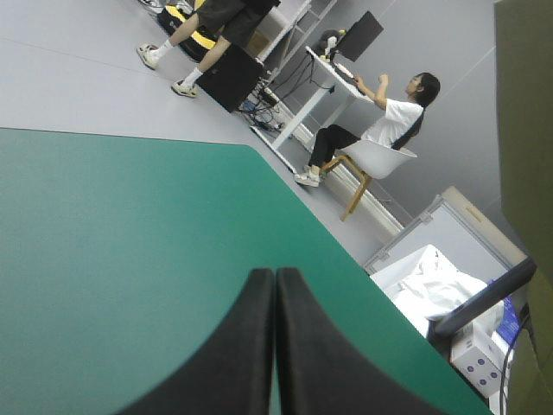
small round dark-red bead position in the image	Can't see any small round dark-red bead
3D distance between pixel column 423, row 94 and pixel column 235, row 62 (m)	1.4
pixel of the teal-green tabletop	column 130, row 260
